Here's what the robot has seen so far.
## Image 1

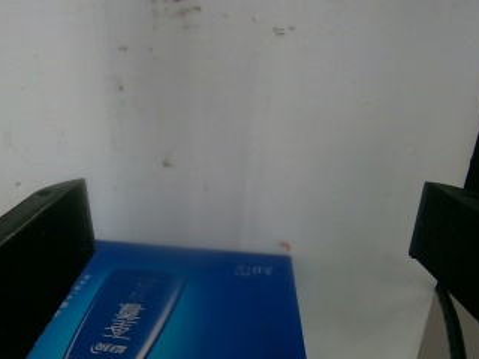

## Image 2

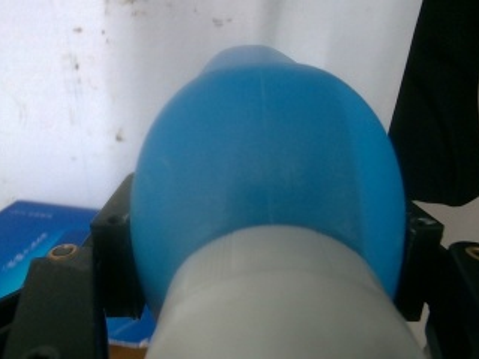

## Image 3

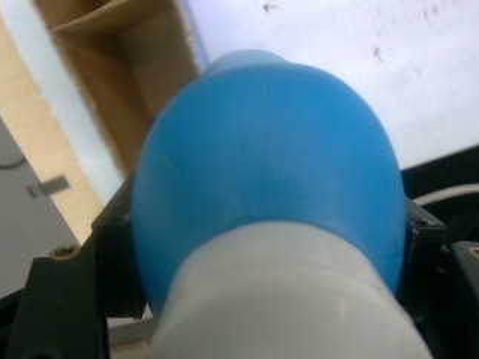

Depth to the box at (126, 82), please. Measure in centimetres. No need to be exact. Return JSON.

{"value_cm": 36}

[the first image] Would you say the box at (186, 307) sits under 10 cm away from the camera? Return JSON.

{"value": false}

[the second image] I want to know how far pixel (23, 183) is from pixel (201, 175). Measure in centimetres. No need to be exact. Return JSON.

{"value_cm": 35}

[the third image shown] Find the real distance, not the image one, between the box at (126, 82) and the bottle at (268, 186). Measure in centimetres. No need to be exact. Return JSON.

{"value_cm": 34}

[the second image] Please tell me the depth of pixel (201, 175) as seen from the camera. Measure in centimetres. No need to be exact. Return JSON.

{"value_cm": 7}

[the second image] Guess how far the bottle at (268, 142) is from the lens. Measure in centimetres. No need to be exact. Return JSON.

{"value_cm": 7}

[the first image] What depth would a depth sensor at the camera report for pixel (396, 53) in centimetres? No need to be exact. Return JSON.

{"value_cm": 25}

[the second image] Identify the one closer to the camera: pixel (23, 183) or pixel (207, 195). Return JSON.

{"value": "pixel (207, 195)"}

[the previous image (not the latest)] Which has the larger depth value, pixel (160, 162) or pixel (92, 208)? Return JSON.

{"value": "pixel (92, 208)"}

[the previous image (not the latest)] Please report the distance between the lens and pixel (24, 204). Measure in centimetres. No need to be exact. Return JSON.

{"value_cm": 34}

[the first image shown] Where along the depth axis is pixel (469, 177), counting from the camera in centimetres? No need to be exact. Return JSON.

{"value_cm": 28}

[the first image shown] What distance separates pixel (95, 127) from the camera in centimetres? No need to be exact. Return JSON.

{"value_cm": 28}

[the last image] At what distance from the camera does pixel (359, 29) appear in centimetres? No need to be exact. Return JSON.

{"value_cm": 39}

